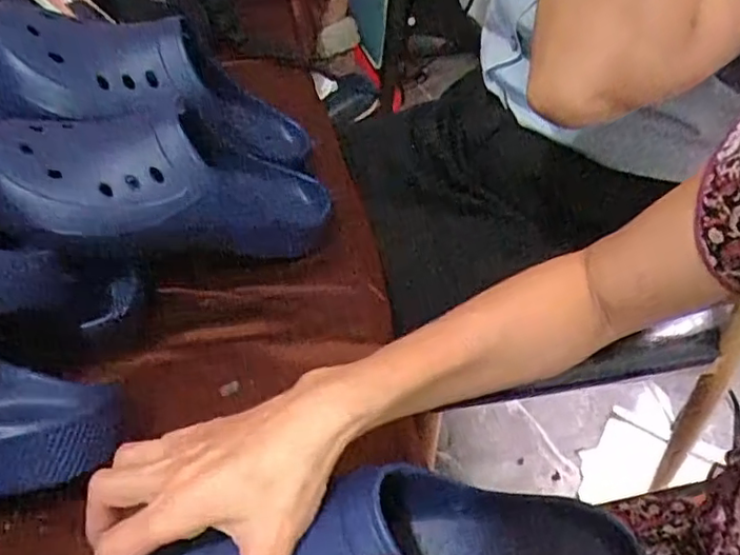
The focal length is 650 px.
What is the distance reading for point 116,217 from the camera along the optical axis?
0.50 meters

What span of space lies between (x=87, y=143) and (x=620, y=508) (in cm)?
50.5

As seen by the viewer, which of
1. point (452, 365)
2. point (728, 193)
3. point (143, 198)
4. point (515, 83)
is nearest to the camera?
point (728, 193)

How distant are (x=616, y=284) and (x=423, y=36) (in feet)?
5.97

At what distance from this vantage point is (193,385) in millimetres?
498

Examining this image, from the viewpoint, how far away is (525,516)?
0.39m

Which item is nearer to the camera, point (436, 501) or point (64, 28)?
point (436, 501)

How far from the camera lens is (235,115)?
0.63 meters

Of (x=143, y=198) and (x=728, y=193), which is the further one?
(x=143, y=198)

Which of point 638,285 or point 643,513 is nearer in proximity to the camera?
point 638,285

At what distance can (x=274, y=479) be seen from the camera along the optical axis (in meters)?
0.31

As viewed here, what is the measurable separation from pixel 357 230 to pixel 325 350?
16.0 centimetres

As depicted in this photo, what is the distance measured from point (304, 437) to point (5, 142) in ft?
1.21

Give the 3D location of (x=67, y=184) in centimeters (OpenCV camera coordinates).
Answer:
(-23.4, -7.2, 50.0)

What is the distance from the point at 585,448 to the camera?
47.39 inches

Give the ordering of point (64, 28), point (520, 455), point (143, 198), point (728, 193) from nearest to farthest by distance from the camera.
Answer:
point (728, 193) < point (143, 198) < point (64, 28) < point (520, 455)

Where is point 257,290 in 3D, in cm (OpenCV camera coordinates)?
(-10.2, 1.1, 58.4)

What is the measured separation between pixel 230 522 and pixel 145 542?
41mm

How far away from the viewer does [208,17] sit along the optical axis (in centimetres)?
118.1

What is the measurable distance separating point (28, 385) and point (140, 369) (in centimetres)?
7.8

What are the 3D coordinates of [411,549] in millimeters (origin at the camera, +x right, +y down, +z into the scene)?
(24, 161, 382)

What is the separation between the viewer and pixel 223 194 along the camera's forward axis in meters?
0.56

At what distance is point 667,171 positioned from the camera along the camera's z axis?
25.74 inches
